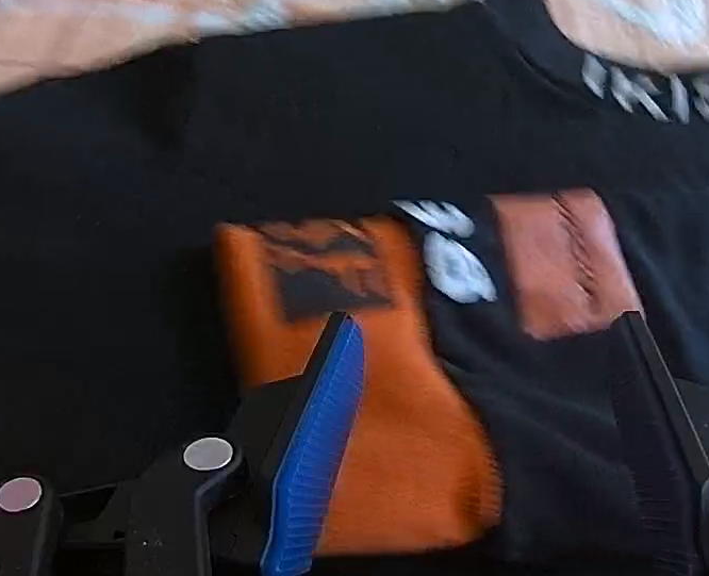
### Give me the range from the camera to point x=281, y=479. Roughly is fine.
82mm

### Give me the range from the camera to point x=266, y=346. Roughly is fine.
159mm

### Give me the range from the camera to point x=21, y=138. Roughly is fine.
170mm

